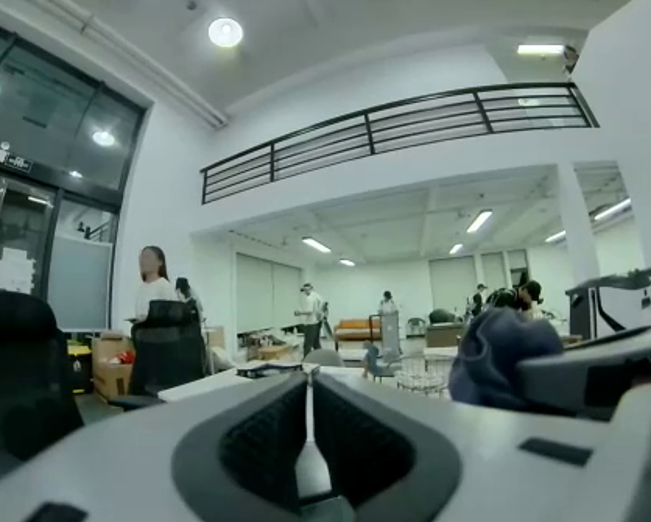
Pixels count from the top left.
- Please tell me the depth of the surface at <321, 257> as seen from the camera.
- Maybe 6.334 meters.
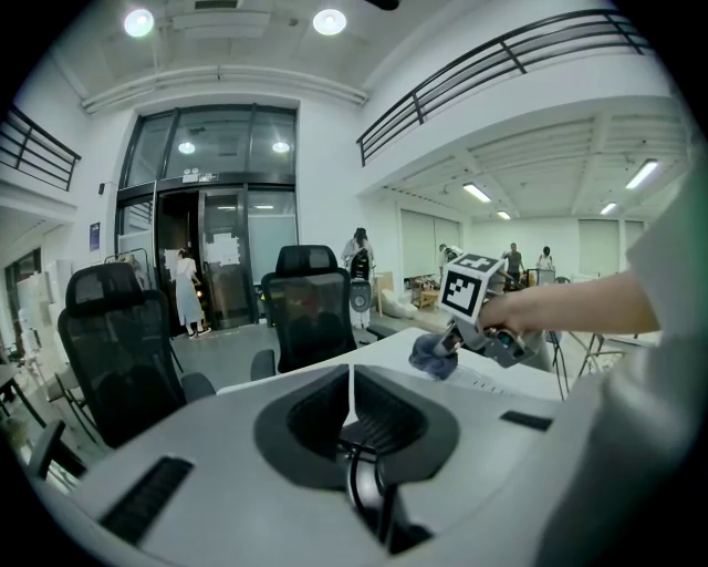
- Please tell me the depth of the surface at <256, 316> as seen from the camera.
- Maybe 2.681 meters.
